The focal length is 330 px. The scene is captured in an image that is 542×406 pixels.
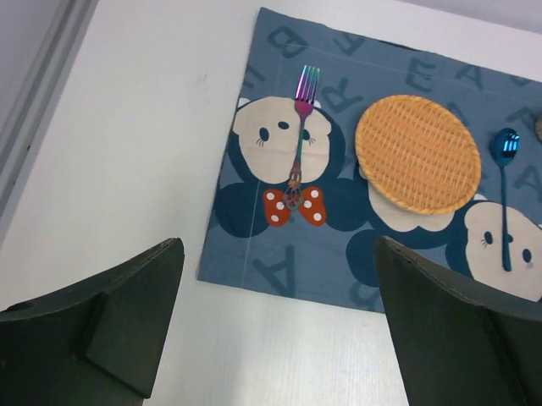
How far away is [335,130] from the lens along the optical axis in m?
0.45

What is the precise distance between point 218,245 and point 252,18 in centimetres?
35.0

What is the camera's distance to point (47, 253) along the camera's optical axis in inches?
13.54

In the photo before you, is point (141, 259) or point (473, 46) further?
point (473, 46)

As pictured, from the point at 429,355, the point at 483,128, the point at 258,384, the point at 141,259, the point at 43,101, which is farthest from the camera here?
the point at 483,128

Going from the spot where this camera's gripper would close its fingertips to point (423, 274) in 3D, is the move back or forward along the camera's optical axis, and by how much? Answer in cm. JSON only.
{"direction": "back", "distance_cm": 5.1}

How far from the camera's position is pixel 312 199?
41.1 cm

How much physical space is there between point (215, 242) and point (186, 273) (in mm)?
46

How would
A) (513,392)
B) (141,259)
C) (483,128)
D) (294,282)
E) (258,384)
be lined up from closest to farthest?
(513,392) < (141,259) < (258,384) < (294,282) < (483,128)

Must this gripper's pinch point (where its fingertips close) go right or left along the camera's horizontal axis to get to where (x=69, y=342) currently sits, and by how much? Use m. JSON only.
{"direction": "left", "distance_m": 0.045}

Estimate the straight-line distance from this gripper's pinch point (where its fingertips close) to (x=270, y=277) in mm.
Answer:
231

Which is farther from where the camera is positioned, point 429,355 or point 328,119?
point 328,119

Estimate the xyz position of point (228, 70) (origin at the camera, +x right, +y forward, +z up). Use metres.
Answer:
(-0.065, 0.456, 0.184)

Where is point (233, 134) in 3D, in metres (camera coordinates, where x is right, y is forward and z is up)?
(-0.053, 0.421, 0.088)

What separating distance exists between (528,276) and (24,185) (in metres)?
0.62

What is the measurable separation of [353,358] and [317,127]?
0.940 feet

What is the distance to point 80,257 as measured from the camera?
13.69 inches

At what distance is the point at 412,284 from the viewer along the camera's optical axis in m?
0.11

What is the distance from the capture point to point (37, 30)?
1.450ft

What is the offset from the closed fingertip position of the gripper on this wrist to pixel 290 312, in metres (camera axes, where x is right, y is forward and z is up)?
(0.016, 0.214, -0.101)

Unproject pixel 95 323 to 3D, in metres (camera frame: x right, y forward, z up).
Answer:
(-0.044, 0.080, -0.029)

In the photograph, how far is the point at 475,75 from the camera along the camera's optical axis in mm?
527

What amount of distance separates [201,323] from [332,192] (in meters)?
0.22

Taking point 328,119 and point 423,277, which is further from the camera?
point 328,119

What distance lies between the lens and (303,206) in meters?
0.41

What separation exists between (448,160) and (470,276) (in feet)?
0.51

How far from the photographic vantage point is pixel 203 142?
414 millimetres
